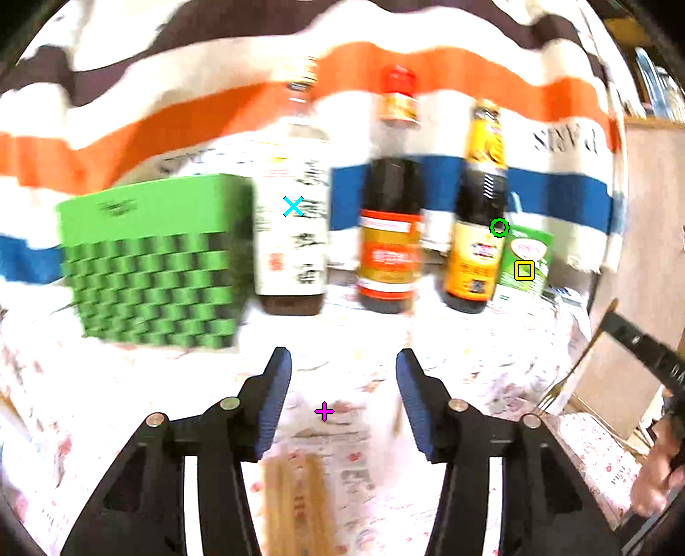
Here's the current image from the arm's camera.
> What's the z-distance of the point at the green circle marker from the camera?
approx. 240mm
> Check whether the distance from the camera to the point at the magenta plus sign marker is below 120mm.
nope
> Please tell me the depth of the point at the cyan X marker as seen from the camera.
approx. 212mm
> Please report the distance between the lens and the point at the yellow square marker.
approx. 274mm
